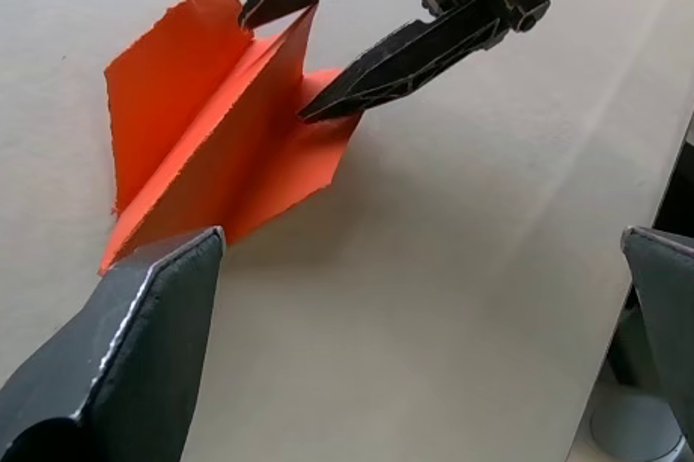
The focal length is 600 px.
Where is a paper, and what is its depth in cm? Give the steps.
Location: (214, 149)
Edge pixels: (112, 121), (354, 128)
Apparent size = sqrt((354 - 112)**2 + (128 - 121)**2) = 242 px
True size ~ 7.8 cm
Distance from the camera = focal length * true size / apparent size = 600 * 7.8 / 242 = 19.3 cm
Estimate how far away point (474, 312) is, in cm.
22.1
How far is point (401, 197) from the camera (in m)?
0.238
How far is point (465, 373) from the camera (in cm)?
20.4
